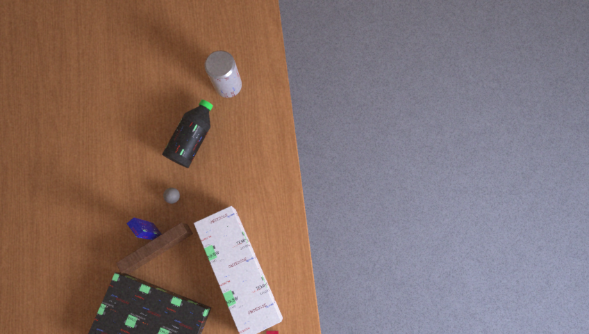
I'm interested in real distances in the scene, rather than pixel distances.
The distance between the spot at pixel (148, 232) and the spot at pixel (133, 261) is 0.080 metres.
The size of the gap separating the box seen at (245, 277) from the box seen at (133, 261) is 0.021 metres.
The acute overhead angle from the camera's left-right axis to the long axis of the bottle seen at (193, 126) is 64 deg.
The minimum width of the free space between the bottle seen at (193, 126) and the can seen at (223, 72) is 0.036 metres.
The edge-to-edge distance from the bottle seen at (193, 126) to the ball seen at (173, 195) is 0.054 metres.
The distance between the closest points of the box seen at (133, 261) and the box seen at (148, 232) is 0.007 metres.
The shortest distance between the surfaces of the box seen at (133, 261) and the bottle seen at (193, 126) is 0.125 metres.
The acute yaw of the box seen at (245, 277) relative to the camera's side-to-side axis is 65 deg.
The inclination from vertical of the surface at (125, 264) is 90 deg.
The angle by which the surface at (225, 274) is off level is 0 deg.
